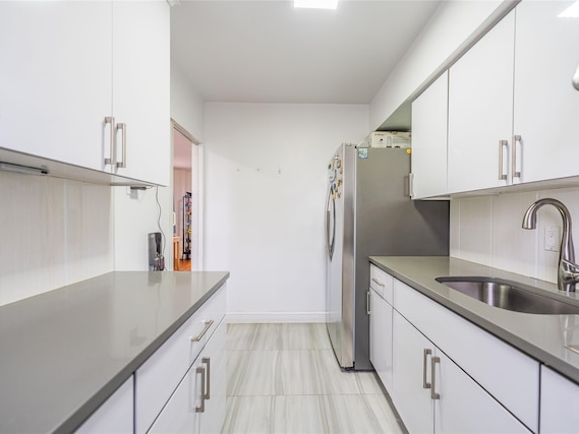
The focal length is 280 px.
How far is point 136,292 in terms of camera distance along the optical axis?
1176 mm

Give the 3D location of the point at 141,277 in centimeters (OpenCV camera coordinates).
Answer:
(-74, 31, 144)

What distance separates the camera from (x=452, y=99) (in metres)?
1.55

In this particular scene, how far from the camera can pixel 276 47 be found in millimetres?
2136

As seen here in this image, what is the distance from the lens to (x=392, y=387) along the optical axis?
1.67 metres

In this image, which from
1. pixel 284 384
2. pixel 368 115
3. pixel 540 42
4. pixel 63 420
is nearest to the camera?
pixel 63 420

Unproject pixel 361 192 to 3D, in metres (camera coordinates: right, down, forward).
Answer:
(0.56, -0.19, 2.13)

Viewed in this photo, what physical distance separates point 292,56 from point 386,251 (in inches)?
68.4

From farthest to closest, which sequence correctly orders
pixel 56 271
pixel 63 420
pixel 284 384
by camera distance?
pixel 284 384 → pixel 56 271 → pixel 63 420

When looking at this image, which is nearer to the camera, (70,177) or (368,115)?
(70,177)

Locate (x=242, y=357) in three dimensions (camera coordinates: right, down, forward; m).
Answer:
(-0.41, 1.23, 2.45)

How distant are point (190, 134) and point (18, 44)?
221 centimetres

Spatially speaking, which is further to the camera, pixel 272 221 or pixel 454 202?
pixel 272 221

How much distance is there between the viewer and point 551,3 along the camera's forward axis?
95 cm

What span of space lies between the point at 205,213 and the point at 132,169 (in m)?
2.10

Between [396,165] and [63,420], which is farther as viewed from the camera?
[396,165]

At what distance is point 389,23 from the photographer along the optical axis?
1840 mm

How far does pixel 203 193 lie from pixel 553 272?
3009 millimetres

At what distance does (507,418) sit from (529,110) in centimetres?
106

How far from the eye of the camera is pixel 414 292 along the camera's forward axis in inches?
54.8

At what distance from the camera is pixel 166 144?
149 centimetres

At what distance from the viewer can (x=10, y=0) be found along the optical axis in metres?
0.67

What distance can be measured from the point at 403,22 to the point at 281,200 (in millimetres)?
2006
